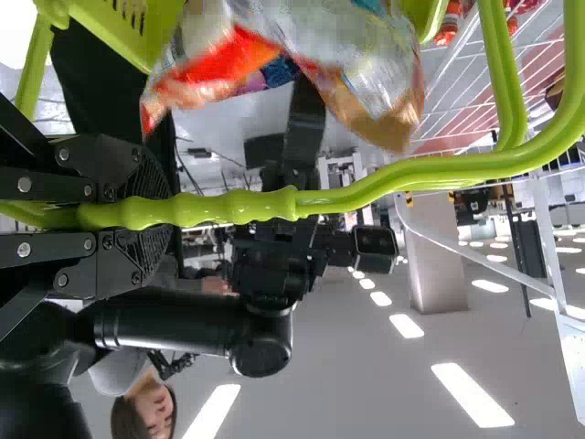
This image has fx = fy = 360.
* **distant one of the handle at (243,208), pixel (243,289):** pixel (243,289)
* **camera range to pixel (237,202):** 151 millimeters
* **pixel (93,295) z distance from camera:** 135 millimeters
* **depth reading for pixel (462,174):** 141 millimeters
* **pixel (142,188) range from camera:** 161 millimeters
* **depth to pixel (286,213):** 152 millimeters
